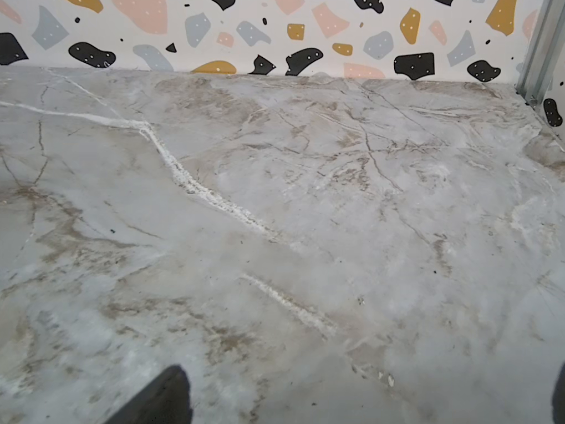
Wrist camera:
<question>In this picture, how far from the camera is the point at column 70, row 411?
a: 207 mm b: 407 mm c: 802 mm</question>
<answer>a: 207 mm</answer>
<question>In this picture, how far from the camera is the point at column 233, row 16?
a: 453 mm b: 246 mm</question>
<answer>a: 453 mm</answer>
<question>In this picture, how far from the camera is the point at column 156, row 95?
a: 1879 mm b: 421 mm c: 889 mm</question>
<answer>b: 421 mm</answer>
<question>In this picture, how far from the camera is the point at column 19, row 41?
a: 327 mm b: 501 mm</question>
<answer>b: 501 mm</answer>
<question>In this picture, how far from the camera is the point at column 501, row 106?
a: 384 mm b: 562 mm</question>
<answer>a: 384 mm</answer>
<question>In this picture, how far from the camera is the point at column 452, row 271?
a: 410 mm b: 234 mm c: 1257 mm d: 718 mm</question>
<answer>b: 234 mm</answer>
